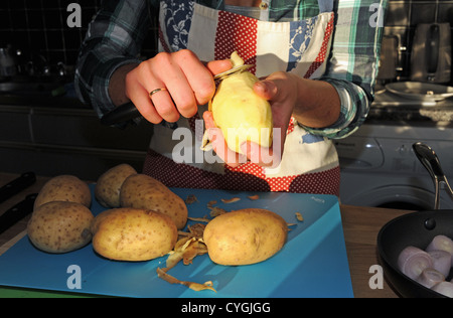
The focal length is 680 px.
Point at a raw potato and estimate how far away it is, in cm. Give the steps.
Position in the image: (242, 110)
Edges: (232, 54), (252, 141)
Size in the image = sqrt((252 - 232)^2 + (141 - 54)^2) = 89 px
True size: about 10.0 cm
Depth = focal length * true size / size in the image = 680 * 10.0 / 89 = 76.4 cm
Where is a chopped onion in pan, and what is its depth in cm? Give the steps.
Position in the image: (414, 262)
Edges: (398, 263), (432, 260)
Size in the image = sqrt((432 - 398)^2 + (263 - 260)^2) = 34 px
True size: about 3.8 cm
Depth = focal length * true size / size in the image = 680 * 3.8 / 34 = 76.0 cm
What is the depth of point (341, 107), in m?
0.95
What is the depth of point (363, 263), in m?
0.83
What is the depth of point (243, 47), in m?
1.03
